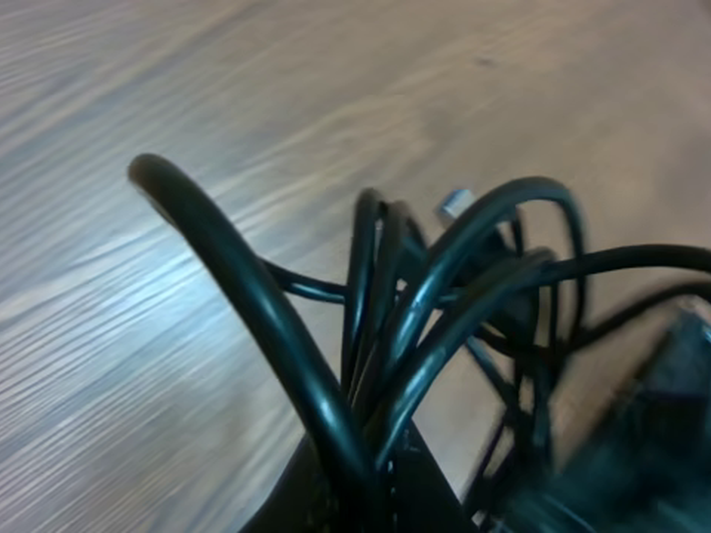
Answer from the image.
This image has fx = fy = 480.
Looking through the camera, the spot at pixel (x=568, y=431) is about 42.8 centimetres away.
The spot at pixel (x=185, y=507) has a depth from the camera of 31.6 centimetres.
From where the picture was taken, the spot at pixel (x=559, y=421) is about 42.7 centimetres away.
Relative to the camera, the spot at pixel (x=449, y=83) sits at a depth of 47.2 centimetres.
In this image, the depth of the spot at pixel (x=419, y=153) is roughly 44.2 centimetres.
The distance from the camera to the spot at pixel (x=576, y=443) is 42.9 centimetres.
